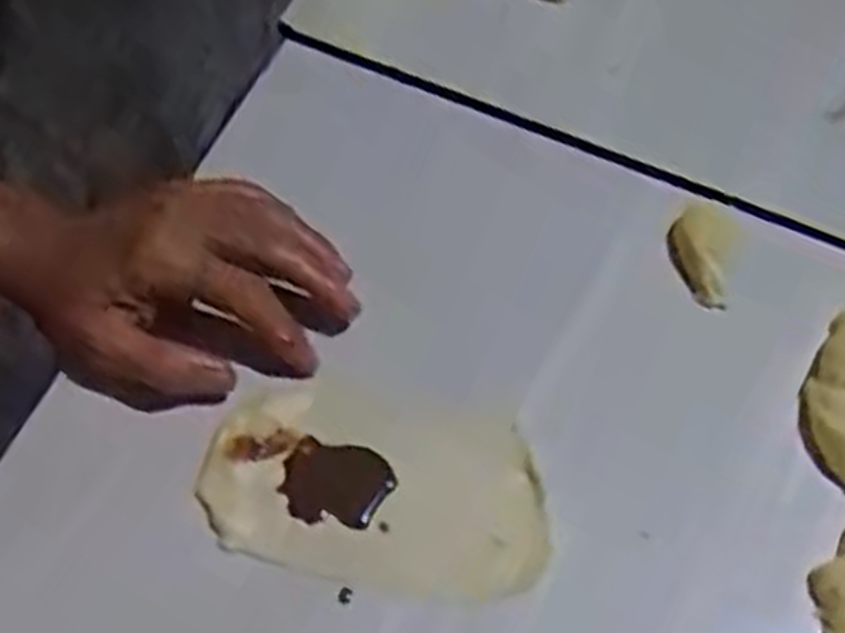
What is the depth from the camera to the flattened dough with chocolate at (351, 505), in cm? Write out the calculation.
Edges: (203, 458), (550, 536)
Real span parallel to the image plane ≈ 15.6 cm
Span in the image = √((550 - 203)² + (536 - 458)²) = 356 px
Focal length ≈ 1050 px
Depth = focal length × real span / span in the image = 1050 × 15.6 / 356 = 46.0 cm
